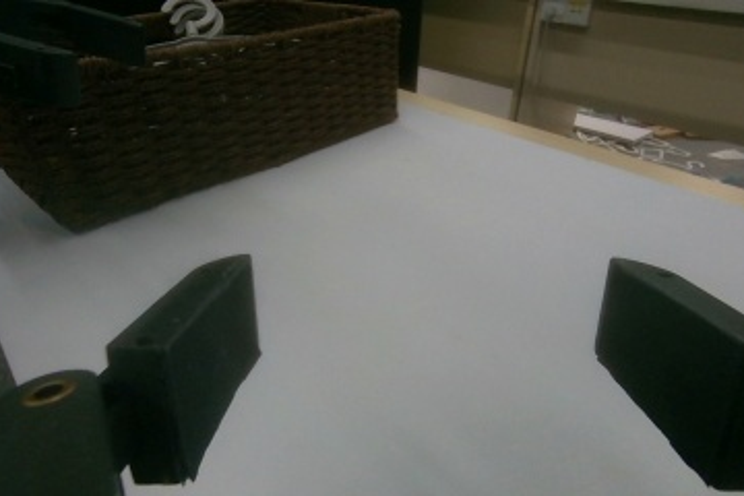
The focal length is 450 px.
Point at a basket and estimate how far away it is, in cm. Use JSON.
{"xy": [187, 120], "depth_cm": 37.5}
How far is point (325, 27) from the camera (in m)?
0.435
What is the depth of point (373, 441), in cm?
21.2
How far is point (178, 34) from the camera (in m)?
0.559
